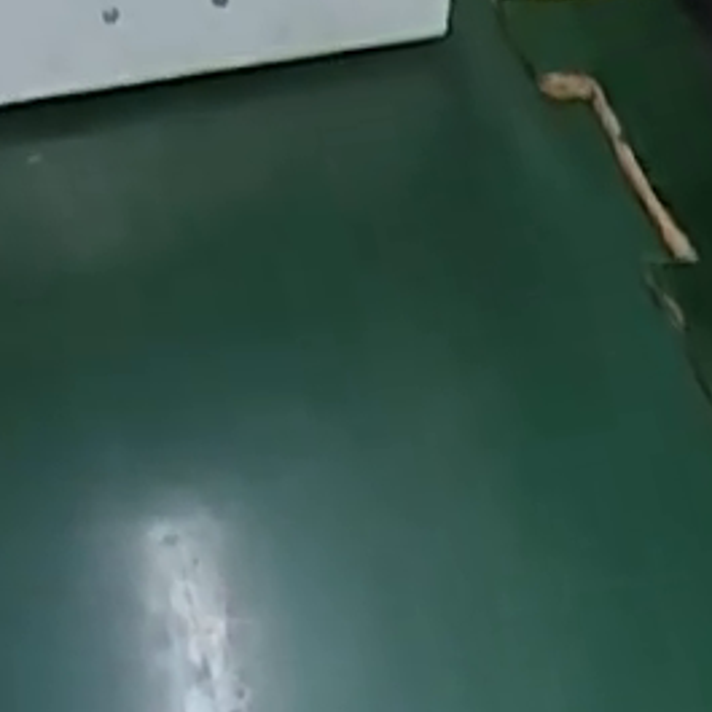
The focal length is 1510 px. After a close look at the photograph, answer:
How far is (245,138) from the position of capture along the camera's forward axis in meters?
0.718

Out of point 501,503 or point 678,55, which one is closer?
point 678,55

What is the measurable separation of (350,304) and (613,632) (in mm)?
219

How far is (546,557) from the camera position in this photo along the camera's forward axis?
0.798 m

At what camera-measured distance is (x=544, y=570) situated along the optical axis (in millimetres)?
802

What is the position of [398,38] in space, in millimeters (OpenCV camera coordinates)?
(20, -150, 710)

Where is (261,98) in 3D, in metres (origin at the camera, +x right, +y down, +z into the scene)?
(-0.044, -0.122, 0.710)

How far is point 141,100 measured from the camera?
2.274ft

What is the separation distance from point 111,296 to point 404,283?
0.480ft

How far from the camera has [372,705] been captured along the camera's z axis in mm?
835

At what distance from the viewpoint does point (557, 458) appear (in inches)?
30.76

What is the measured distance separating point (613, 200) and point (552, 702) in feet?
0.904

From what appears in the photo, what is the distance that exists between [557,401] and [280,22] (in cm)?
23.9

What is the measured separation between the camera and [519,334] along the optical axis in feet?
2.512

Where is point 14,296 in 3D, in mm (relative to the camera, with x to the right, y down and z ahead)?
(-166, -29, 734)

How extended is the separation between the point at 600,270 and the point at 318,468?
18.3 cm

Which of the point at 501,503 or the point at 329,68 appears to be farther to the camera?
the point at 501,503

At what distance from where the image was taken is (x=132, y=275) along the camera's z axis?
2.446 ft

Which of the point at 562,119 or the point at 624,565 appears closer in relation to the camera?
the point at 562,119

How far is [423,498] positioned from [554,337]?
11.5 centimetres

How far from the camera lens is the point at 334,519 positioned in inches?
31.81
